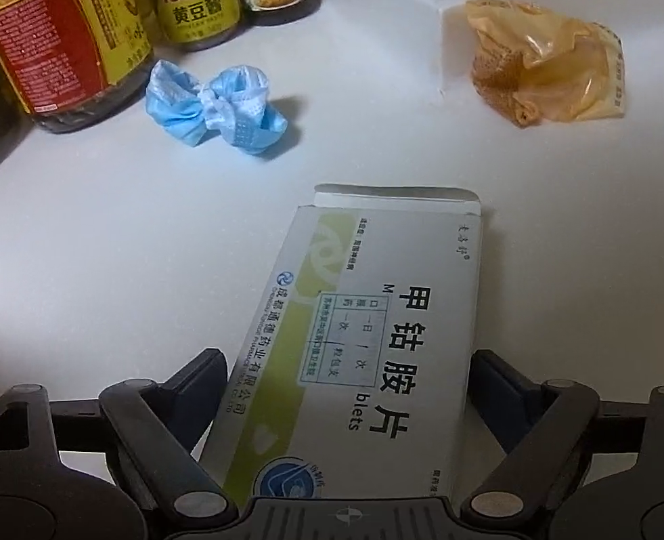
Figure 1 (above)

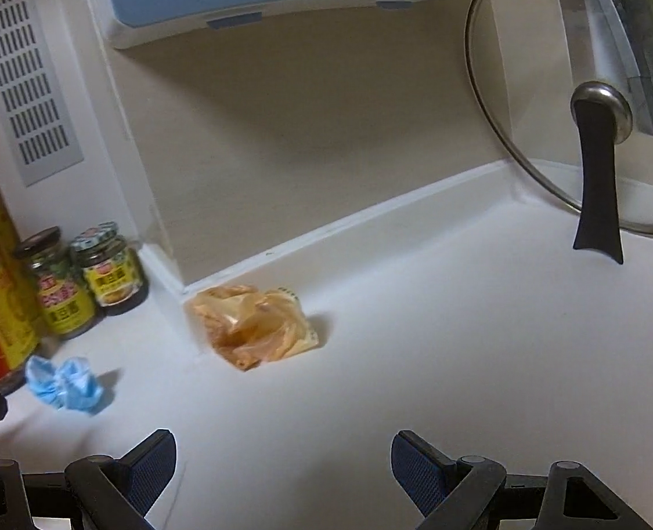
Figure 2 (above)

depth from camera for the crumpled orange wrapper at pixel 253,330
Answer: 0.321 m
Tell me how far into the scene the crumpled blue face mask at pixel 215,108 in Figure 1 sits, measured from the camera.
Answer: 0.253 m
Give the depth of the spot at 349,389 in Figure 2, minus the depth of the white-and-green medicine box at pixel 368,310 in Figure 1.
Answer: 0.146 m
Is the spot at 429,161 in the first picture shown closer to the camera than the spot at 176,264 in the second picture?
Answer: Yes
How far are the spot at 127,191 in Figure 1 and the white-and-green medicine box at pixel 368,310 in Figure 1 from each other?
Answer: 0.184 m
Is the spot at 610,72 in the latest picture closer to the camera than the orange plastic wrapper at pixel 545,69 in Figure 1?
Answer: No
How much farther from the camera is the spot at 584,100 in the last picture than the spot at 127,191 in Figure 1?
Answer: 0.058 m
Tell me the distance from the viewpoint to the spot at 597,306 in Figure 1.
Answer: 0.175 m
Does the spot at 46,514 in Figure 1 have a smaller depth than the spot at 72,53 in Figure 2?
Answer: Yes
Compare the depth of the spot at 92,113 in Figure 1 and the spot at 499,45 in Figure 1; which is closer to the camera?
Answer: The spot at 499,45 in Figure 1
